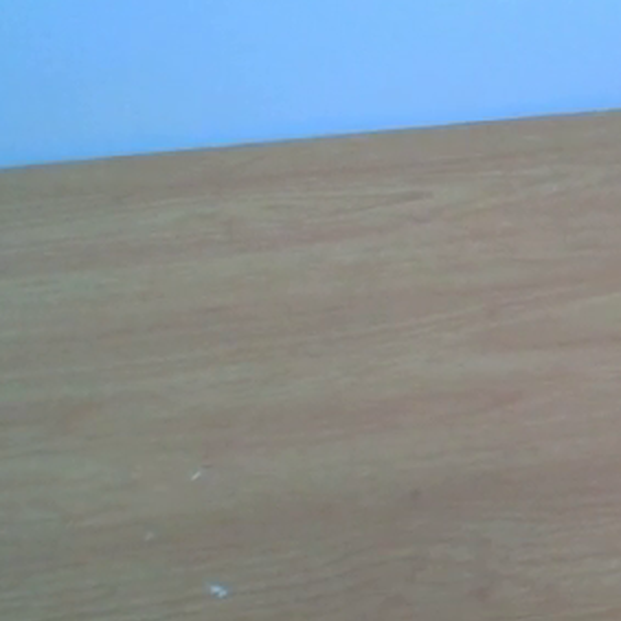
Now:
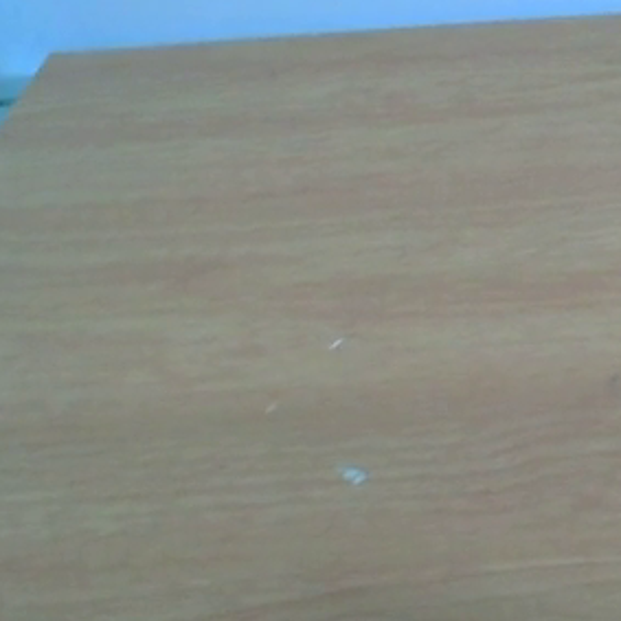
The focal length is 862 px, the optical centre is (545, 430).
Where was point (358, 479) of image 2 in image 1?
[222, 593]
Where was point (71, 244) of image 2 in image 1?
out of view
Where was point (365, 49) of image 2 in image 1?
[203, 170]
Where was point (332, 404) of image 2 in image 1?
[197, 530]
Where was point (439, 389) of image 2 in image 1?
[281, 511]
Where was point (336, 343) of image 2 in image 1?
[197, 474]
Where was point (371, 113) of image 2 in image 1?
[213, 241]
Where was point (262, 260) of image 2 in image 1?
[128, 397]
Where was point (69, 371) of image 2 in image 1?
out of view
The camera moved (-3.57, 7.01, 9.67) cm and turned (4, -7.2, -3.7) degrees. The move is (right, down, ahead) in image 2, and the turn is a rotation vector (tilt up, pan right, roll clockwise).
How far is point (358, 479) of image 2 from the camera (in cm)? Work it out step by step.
Same point in image 1: (222, 593)
Lens distortion: small
Corrected for the turn = (222, 593) rotated by (-4, 7.2, 3.7) degrees = (325, 631)
Shift in y = 631 - 479 = 152 px
Pixels from centre = 631 - 430 = 201 px
Depth = (focal length * move down - pixels from centre * move ahead) / shift = (862 * 7.01 - 201 * 9.67) / 152 = (6042.62 - 1943.67) / 152 = 4098.95 / 152 = 27.0 cm
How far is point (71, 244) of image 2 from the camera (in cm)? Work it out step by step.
Same point in image 1: out of view, so can't triangulate
Depth ≈ 35.6 cm
